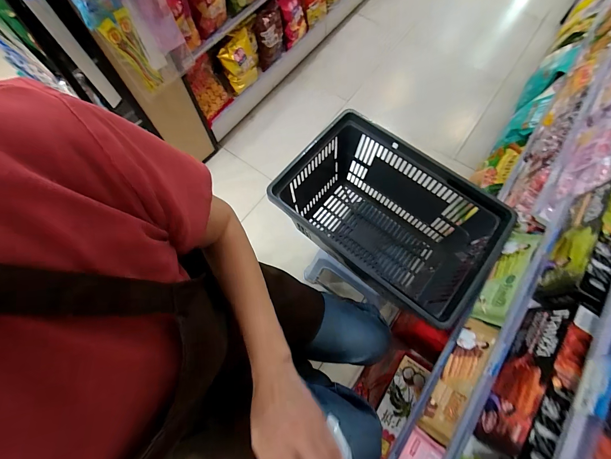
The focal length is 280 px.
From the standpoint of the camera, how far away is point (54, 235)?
0.154 m

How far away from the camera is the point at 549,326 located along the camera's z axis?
35.4 cm

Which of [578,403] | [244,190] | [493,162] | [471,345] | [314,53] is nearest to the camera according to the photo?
[578,403]

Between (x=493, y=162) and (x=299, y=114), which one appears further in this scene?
(x=299, y=114)

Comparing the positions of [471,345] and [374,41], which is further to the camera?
[374,41]

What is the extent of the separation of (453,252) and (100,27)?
1.032 metres

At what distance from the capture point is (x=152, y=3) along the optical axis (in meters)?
0.742

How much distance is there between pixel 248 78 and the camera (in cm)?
120.8

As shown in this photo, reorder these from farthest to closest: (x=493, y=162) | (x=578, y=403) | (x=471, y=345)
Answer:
(x=493, y=162)
(x=471, y=345)
(x=578, y=403)

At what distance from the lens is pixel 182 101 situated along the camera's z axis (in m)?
1.013

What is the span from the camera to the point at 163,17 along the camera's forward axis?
2.544ft

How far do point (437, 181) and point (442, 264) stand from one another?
25.1 cm

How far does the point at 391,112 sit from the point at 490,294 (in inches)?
58.88

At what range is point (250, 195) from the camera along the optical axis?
128.9 cm

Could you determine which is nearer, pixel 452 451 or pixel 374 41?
pixel 452 451

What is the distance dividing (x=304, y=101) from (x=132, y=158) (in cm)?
136.6

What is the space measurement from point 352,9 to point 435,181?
1.595 meters

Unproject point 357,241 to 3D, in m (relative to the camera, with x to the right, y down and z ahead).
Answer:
(0.158, 0.037, 0.854)

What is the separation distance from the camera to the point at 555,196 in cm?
53.3

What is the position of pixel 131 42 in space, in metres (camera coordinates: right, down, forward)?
(-0.429, -0.461, 0.695)

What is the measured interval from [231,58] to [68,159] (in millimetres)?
1169

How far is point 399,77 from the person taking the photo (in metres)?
1.711

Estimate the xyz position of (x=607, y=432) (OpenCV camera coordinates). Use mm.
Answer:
(237, 159, 221)
